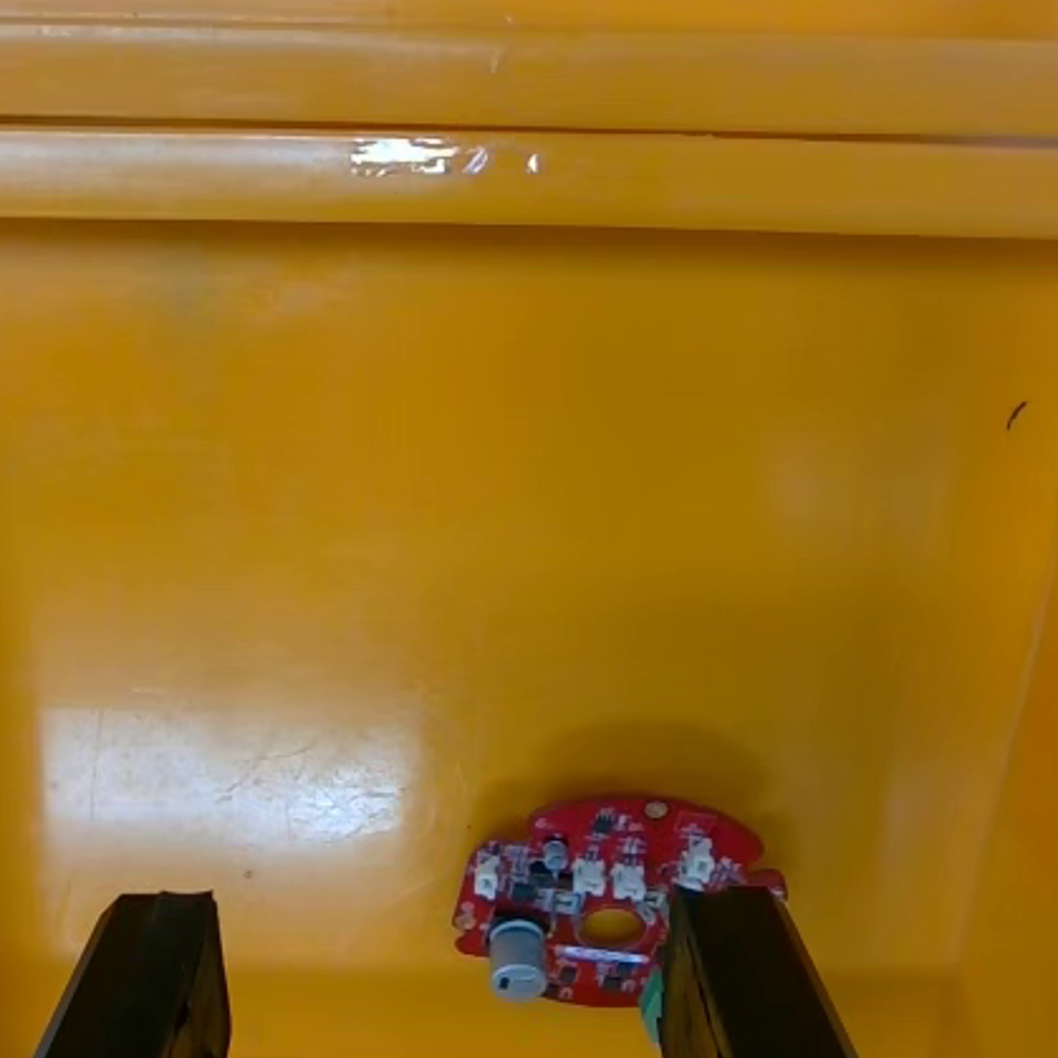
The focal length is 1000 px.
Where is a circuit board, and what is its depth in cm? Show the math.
Location: (602, 900)
Edges: (490, 974), (711, 810)
Apparent size = sqrt((711 - 490)**2 + (974 - 810)**2) = 275 px
Actual size ~ 7.7 cm
Depth = focal length * actual size / apparent size = 1000 * 7.7 / 275 = 28.0 cm
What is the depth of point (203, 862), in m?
0.288
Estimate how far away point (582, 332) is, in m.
0.238
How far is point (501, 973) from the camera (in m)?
0.274
